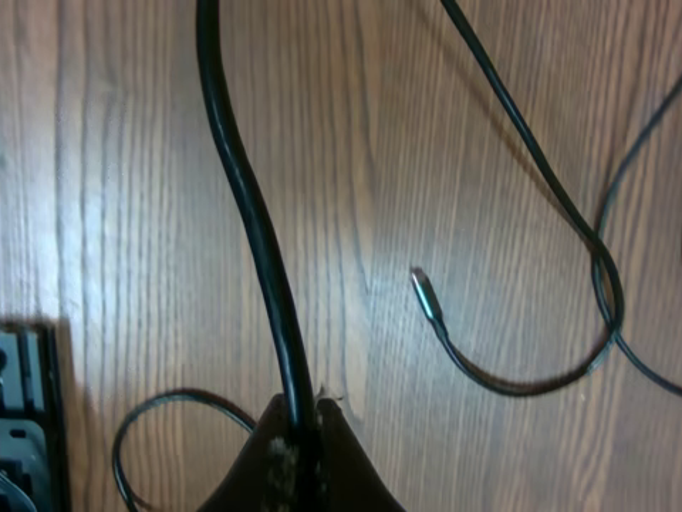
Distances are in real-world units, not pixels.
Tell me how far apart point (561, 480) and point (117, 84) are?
1.245 feet

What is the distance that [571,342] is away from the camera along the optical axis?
11.72 inches

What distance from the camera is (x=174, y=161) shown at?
0.274 m

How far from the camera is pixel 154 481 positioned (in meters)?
0.314

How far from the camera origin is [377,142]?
0.274m

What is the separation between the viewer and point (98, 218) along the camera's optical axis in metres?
0.279

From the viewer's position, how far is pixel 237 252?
11.21 inches

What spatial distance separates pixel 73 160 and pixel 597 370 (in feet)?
1.159

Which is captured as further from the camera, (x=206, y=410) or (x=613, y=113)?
(x=206, y=410)

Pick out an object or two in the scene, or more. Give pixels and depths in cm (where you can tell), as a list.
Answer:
- free plug (424,290): 28.9 cm
- held cable (237,179)

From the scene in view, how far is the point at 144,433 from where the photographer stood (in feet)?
1.006

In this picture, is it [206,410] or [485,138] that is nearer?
[485,138]

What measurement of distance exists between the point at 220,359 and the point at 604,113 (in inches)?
10.80

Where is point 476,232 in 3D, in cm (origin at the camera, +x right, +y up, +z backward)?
(8.1, 1.4, -28.4)

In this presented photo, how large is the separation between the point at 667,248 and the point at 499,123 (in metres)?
0.127

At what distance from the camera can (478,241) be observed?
28.5cm

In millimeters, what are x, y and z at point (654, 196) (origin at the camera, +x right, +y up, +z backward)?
(183, 35, -282)
